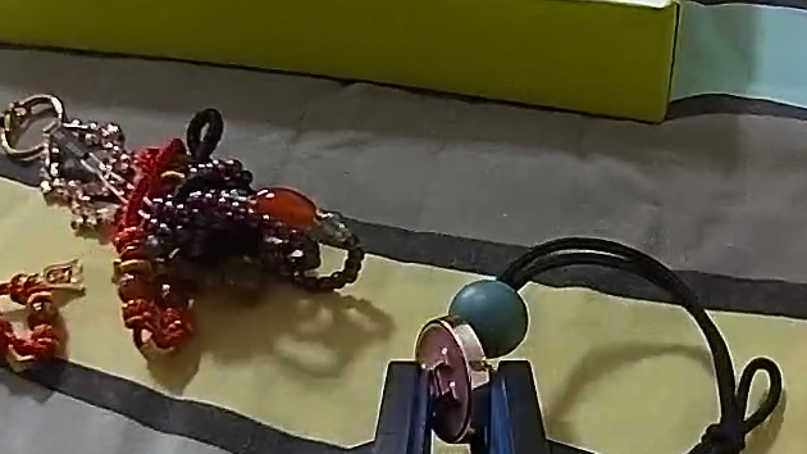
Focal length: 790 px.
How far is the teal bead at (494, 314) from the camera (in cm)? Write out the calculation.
Physical size ≈ 1.3 cm
Endpoints: (466, 285), (520, 341)
Size in pixels = sqrt((520 - 466)^2 + (341 - 285)^2) = 78 px
Distance = focal length * physical size / size in pixels = 790 * 1.3 / 78 = 13.2 cm
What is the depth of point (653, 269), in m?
0.15
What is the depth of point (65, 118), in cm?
20.9
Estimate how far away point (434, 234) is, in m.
0.17
